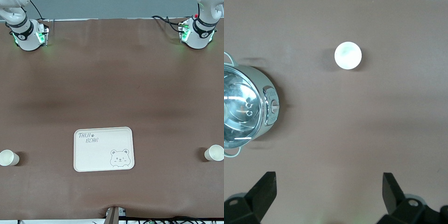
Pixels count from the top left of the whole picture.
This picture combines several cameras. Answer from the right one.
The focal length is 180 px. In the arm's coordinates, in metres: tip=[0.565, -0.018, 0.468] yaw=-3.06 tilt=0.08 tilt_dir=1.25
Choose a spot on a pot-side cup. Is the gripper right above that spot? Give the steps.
Pot-side cup: at (348, 55)
Where the gripper would land: (341, 110)
Gap right in the image ~ 0.024 m
Gap up in the image ~ 0.172 m
Image right, in the arm's axes = (cos(yaw), sin(yaw)) = (cos(-3.06), sin(-3.06)) = (-0.997, -0.082)
Image up, in the arm's axes = (-sin(yaw), cos(yaw)) = (0.082, -0.997)
Move = gap right * image right + gap up * image up = 0.024 * (-0.997, -0.082) + 0.172 * (0.082, -0.997) = (-0.010, -0.173) m
Target = tip + move = (0.565, -0.018) + (-0.010, -0.173) = (0.555, -0.191) m
Distance to move = sqrt((-0.010)**2 + (-0.173)**2) = 0.173 m
Lined up (within 0.02 m)? 0.173 >= 0.02, so no
